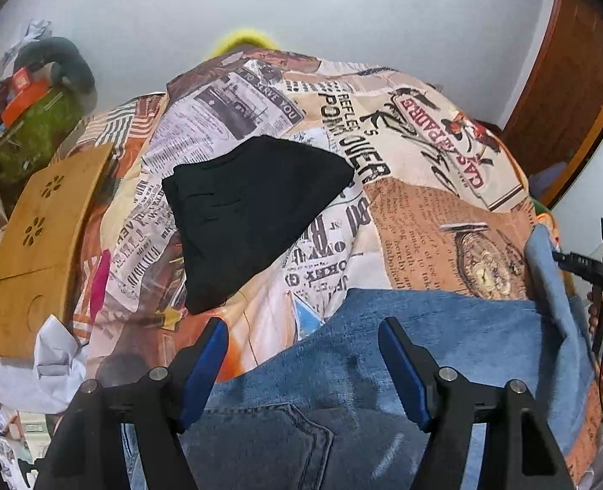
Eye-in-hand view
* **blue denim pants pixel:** [345, 385]
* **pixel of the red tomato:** red tomato not found
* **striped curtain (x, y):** not found
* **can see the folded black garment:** 1
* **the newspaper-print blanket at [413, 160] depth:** 340 mm
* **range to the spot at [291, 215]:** 320 mm
